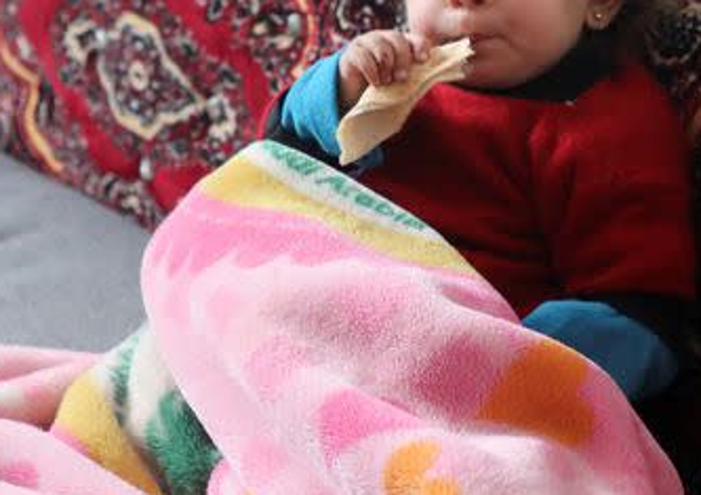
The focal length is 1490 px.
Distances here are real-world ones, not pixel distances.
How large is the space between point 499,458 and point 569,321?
0.17m

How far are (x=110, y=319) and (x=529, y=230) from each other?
48 cm

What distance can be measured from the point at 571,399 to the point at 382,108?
0.27 meters

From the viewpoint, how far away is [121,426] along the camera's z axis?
110cm

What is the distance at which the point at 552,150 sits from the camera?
110 centimetres

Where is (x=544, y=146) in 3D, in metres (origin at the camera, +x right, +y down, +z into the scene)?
(0.14, -0.07, 1.10)

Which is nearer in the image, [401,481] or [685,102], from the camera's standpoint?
[401,481]

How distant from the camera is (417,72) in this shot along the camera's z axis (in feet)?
3.63

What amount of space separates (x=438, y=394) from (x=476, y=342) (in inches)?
1.6

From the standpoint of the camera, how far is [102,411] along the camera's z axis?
1.11 m

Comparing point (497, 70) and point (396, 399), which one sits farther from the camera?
point (497, 70)

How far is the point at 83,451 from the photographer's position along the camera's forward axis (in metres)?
1.08

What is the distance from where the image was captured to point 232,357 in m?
1.00

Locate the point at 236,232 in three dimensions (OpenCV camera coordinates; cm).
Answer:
(-8, -1, 109)

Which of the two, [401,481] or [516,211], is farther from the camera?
[516,211]

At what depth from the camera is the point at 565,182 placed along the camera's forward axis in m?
1.10

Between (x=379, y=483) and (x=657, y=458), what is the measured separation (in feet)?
0.64

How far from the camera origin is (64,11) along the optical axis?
174 cm

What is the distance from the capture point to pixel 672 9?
43.9 inches

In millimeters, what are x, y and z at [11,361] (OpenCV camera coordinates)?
(-274, 92, 1200)

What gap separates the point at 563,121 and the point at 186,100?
1.89 ft
